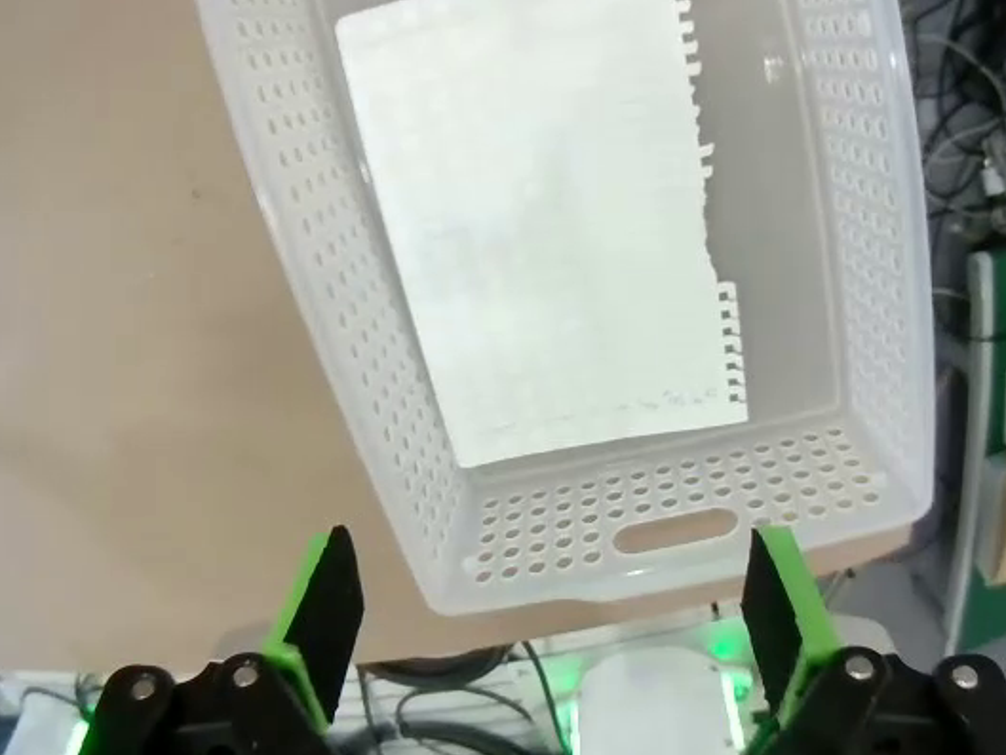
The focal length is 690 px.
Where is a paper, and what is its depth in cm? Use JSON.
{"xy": [525, 115], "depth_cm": 26.4}
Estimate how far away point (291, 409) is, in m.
0.322
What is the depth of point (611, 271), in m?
0.291
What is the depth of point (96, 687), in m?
0.638
